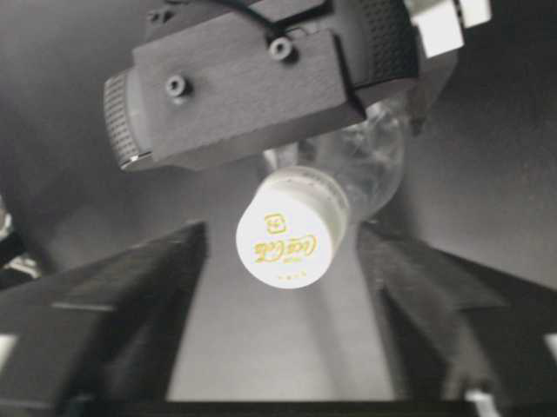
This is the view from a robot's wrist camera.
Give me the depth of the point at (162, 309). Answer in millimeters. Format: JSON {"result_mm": 127}
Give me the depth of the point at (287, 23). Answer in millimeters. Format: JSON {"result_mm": 121}
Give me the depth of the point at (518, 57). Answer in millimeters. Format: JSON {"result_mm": 289}
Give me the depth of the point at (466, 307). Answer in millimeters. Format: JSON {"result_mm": 88}
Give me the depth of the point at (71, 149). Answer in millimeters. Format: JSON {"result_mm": 383}
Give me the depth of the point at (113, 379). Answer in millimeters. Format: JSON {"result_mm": 109}
